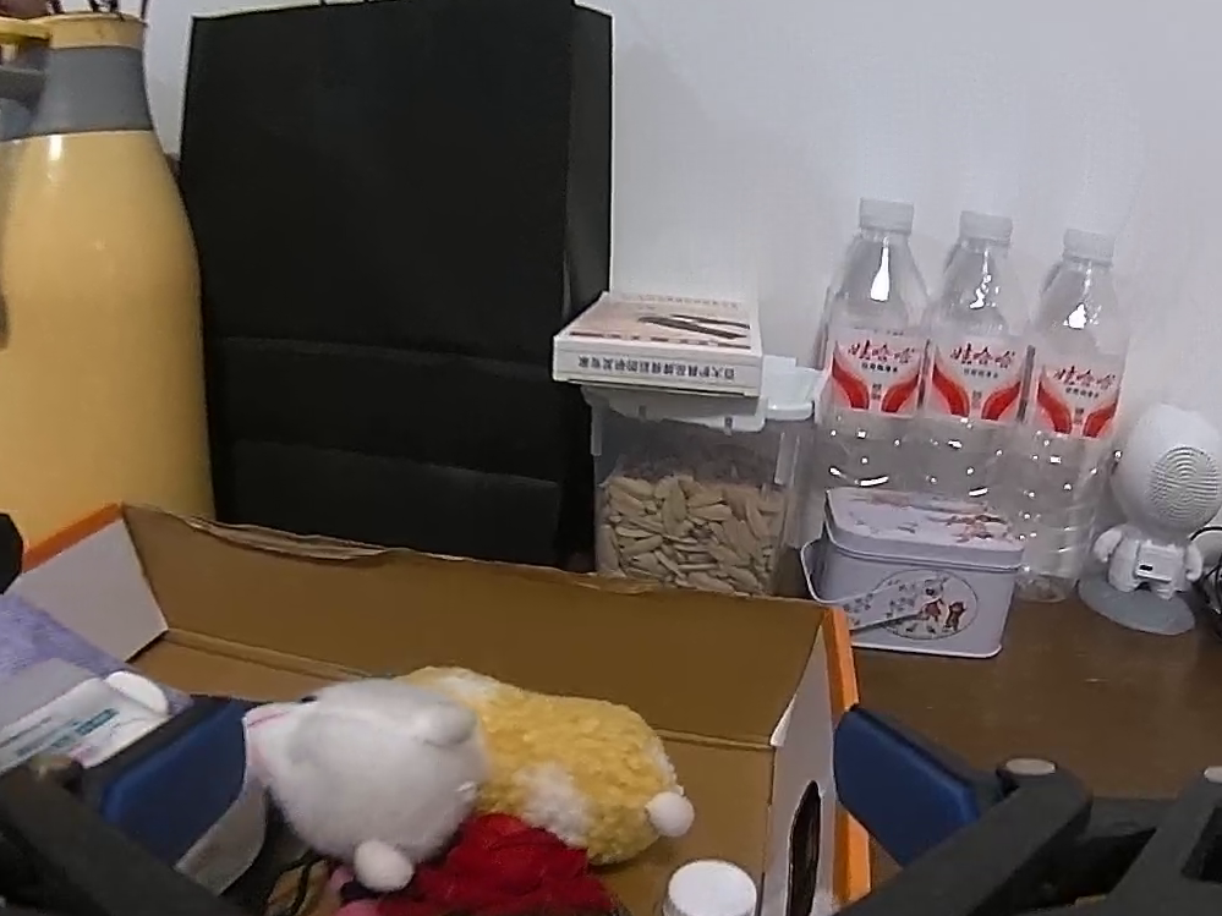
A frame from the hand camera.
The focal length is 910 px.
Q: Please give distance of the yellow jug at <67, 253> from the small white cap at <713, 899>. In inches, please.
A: Measured in 3D, the distance from the yellow jug at <67, 253> to the small white cap at <713, 899> is 15.0 inches.
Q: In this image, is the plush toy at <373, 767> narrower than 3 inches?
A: Yes.
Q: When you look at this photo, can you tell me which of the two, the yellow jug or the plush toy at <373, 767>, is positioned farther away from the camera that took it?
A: Between the yellow jug and the plush toy at <373, 767>, the one lying at greater depth is the yellow jug.
